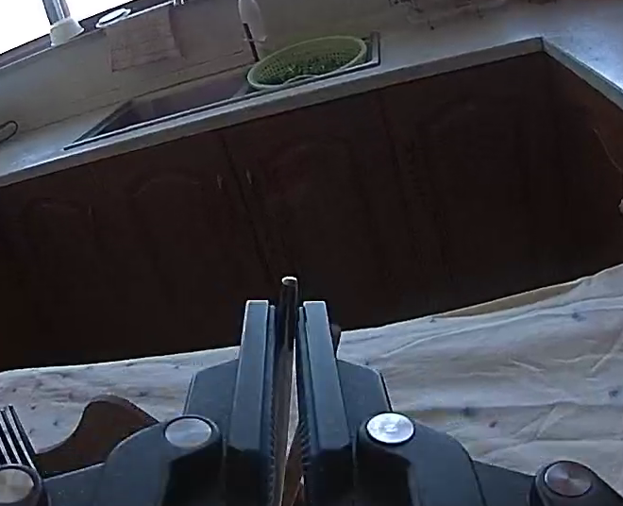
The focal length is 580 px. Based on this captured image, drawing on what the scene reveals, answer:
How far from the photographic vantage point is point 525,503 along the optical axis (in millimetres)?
73

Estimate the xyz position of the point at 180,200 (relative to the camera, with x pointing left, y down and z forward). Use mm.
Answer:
(306, -120, 1338)

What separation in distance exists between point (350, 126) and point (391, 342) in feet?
2.618

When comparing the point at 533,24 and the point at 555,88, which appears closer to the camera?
the point at 555,88

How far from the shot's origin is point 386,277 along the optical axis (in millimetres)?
1390

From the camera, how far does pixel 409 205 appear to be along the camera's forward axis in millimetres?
1288

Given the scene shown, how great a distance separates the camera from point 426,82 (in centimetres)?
114.2

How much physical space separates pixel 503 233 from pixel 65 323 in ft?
3.974

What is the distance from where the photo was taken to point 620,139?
77.5 centimetres

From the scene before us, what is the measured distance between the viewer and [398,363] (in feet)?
1.516

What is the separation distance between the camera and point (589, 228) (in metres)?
1.056

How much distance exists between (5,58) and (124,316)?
1.164 metres

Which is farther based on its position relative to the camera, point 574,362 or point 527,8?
point 527,8

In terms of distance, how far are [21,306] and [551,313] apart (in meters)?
1.446

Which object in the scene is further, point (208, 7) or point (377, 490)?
point (208, 7)

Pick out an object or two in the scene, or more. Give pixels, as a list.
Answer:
- thin dark utensil handle [285,394]
- metal fork [8,441]

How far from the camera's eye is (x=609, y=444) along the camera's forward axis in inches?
13.02

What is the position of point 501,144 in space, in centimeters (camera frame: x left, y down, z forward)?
(-41.1, -22.2, 118.8)
